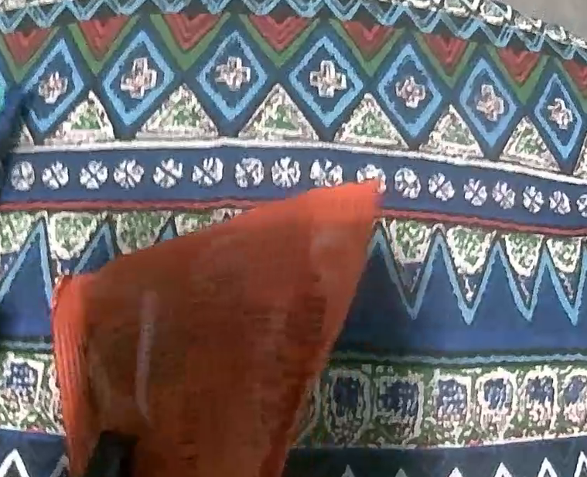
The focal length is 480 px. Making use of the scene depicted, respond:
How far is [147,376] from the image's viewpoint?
0.10 meters

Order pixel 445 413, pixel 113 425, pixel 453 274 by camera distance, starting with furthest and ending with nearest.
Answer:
pixel 453 274 > pixel 445 413 > pixel 113 425

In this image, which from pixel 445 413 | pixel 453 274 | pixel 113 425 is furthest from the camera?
pixel 453 274

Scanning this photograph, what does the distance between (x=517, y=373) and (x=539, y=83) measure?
0.429ft

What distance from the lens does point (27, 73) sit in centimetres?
17.3

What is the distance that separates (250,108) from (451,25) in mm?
105

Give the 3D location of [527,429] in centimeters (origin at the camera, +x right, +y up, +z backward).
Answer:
(8.7, -6.2, -14.6)

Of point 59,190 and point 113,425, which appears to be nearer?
point 113,425

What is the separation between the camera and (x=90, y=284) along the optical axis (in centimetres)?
11.1

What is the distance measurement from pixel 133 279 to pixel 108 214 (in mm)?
60

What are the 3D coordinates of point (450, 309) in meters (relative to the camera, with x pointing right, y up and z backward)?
(0.056, -0.023, -0.162)

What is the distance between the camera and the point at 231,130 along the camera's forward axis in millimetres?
174

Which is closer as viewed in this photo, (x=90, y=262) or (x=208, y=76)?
(x=90, y=262)

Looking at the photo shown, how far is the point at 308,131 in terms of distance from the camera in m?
0.18

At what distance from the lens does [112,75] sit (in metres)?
0.18

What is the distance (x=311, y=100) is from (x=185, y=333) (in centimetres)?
11.4

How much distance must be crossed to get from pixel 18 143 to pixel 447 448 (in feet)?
0.64

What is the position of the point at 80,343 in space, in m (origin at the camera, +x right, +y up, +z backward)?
(-0.051, -0.025, -0.106)

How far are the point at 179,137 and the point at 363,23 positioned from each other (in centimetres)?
9.4

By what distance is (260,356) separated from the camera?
0.10 meters

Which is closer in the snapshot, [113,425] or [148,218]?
[113,425]

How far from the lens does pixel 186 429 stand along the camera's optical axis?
96mm

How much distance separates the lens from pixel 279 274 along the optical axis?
106 mm
